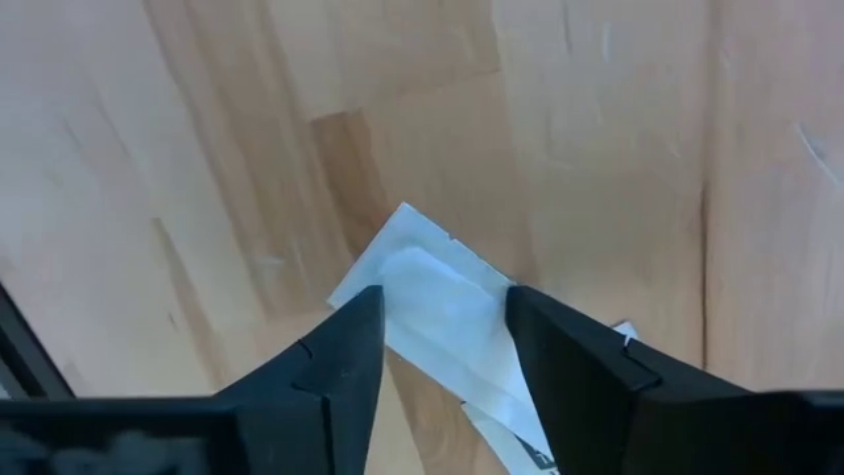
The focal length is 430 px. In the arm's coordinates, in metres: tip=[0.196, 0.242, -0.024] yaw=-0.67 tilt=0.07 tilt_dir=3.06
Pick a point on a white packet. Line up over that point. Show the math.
White packet: at (435, 310)
Spot straight below the gripper: (461, 307)
Offset right in the picture ≈ -0.006 m
Offset up in the picture ≈ 0.012 m
Picture right, in the arm's axes = (cos(yaw), sin(yaw)) = (cos(-0.67), sin(-0.67)) = (0.784, -0.621)
Picture up, in the arm's axes = (-sin(yaw), cos(yaw)) = (0.621, 0.784)
Move = offset right × picture right + offset up × picture up = -0.006 × (0.784, -0.621) + 0.012 × (0.621, 0.784) = (0.003, 0.013) m
Target = tip + move = (0.196, 0.242) + (0.003, 0.013) = (0.199, 0.255) m
Length of the move = √(0.003² + 0.013²) = 0.013 m
Lined up to begin with (within 0.02 m)? 0.013 < 0.02, so yes
